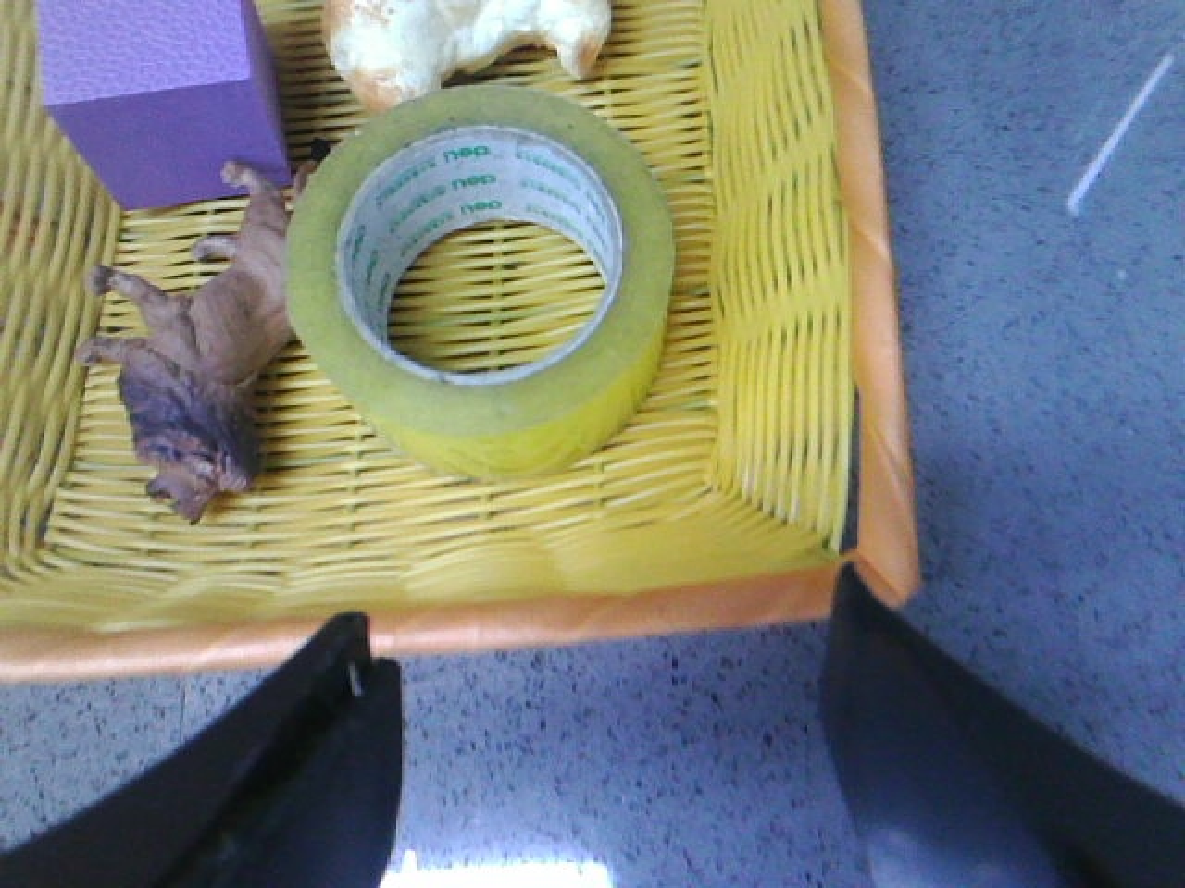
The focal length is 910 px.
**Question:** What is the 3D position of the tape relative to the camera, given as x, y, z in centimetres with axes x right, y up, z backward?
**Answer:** [-4.0, 8.2, -28.2]

